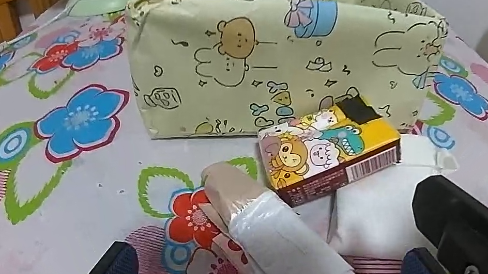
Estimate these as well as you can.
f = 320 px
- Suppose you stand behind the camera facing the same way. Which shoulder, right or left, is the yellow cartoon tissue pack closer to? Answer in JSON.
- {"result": "right"}
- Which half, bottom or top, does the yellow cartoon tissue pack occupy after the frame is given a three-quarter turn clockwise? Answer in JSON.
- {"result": "top"}
